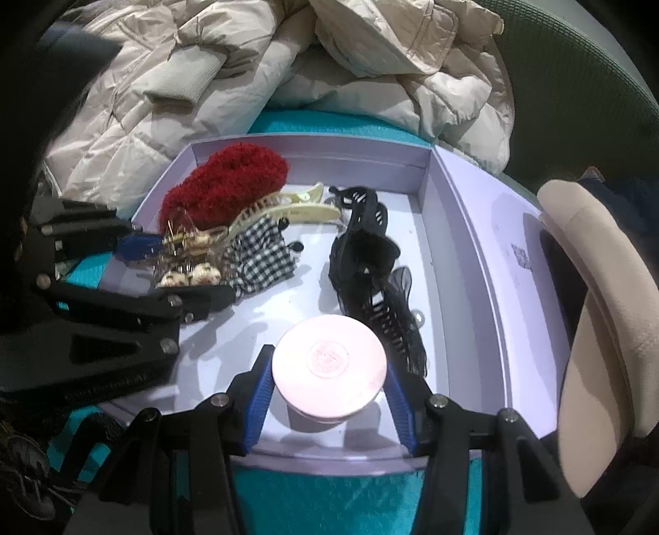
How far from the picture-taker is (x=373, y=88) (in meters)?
0.213

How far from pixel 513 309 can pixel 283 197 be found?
17.7 cm

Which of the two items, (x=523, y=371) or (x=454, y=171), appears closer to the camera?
(x=523, y=371)

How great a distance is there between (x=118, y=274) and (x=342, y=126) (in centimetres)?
25.6

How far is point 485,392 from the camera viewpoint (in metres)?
0.101

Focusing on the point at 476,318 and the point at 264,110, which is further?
the point at 264,110

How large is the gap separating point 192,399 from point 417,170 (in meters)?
0.255

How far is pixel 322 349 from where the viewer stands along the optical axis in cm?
10.7

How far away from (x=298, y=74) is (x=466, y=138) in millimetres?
219

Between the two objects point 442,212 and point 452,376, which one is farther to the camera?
point 442,212

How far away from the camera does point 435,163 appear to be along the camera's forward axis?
7.13 inches

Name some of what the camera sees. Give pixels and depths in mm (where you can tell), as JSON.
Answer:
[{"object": "black lace bow clip", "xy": [371, 255]}, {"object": "round pale pink lidded jar", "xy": [330, 364], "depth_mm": 102}, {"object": "shallow lilac cardboard box", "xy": [466, 264], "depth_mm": 138}]

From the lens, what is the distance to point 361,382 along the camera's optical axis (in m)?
0.097

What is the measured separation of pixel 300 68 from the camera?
0.678 ft

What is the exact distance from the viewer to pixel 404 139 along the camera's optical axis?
9.41 inches

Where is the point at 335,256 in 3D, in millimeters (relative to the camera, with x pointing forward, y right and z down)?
(162, 5, -18)

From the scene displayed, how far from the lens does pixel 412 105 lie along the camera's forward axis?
22.6 centimetres

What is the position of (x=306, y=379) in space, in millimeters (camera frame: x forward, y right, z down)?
(98, -8, 39)
